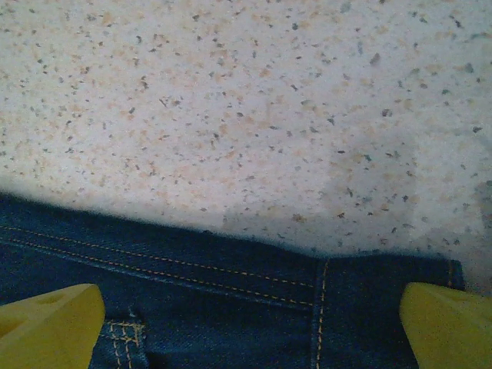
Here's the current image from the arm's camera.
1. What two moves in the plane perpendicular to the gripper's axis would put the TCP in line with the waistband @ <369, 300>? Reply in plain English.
1.6 inches to the right and 0.2 inches down should do it.
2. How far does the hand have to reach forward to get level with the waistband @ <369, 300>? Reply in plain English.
Estimated 0.2 inches.
